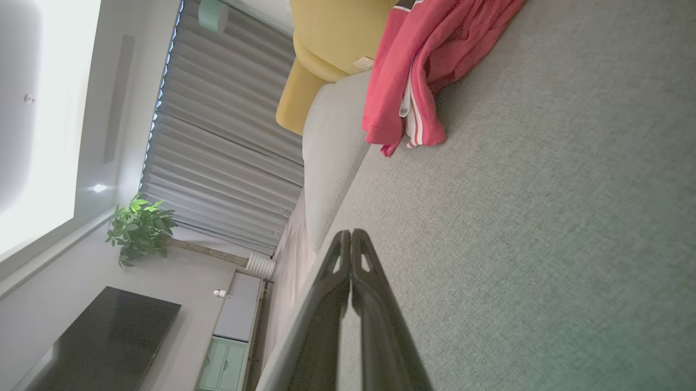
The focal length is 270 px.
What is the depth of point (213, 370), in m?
2.077
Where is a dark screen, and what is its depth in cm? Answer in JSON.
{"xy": [103, 336], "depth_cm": 210.9}
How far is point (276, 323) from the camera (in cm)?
241.8
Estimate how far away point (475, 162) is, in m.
0.191
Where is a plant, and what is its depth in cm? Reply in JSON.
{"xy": [138, 228], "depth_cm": 305.1}
